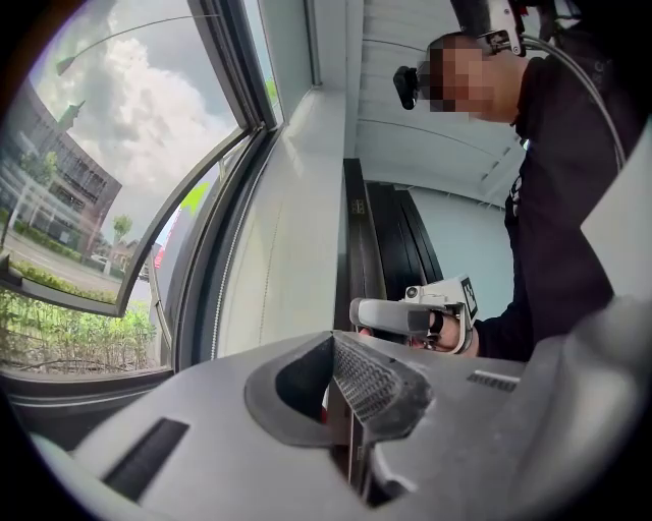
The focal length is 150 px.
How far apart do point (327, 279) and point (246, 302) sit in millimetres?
176

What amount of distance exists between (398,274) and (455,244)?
1.548 meters

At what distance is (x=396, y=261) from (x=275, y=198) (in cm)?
41.1

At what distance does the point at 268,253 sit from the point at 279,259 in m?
0.031

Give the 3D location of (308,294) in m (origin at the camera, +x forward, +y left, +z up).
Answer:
(0.292, 0.038, -0.065)

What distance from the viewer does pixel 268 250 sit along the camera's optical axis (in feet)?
1.064

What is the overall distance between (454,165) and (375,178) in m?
0.970

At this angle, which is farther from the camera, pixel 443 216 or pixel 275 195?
pixel 443 216

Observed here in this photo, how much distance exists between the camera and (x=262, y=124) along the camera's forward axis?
39.3 centimetres

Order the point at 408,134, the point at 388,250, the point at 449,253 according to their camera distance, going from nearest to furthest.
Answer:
the point at 388,250, the point at 408,134, the point at 449,253

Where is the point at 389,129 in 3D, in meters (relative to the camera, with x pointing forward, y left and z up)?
(1.126, -0.584, 1.242)

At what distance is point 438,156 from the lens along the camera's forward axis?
4.100 feet

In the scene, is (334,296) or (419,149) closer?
(334,296)

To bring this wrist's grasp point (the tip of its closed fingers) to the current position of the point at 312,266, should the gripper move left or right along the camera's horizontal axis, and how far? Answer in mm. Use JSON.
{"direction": "left", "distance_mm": 39}

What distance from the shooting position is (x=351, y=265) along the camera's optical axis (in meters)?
0.369

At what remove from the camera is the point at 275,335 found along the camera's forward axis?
26.8cm

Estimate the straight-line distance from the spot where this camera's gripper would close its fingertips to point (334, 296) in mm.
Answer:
181

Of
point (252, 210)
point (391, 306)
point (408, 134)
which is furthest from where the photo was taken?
point (408, 134)

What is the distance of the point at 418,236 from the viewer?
50.2 cm

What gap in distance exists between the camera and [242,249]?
0.327 metres

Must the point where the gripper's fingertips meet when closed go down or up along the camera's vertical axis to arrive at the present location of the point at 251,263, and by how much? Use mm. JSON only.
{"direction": "up", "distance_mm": 49}

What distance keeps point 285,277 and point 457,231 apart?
201.9cm

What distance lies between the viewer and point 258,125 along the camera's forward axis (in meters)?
0.393

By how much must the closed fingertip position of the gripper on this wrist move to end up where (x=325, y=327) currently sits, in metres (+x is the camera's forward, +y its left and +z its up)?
(0.161, 0.012, -0.069)

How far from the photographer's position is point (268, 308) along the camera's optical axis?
11.24 inches

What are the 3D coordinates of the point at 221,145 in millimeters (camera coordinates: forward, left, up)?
(382, 357, 393)
